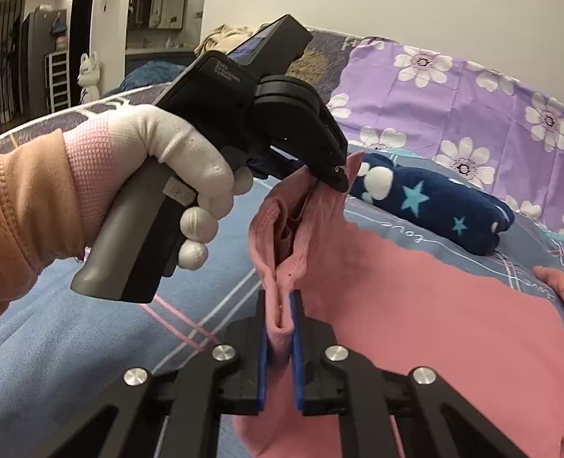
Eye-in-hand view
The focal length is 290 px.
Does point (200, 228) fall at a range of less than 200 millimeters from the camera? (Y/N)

Y

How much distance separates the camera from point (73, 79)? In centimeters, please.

271.4

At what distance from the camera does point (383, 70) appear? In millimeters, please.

999

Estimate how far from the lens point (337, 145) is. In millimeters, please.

175

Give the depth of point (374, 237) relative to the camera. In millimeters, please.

355

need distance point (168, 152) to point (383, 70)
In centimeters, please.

117.2

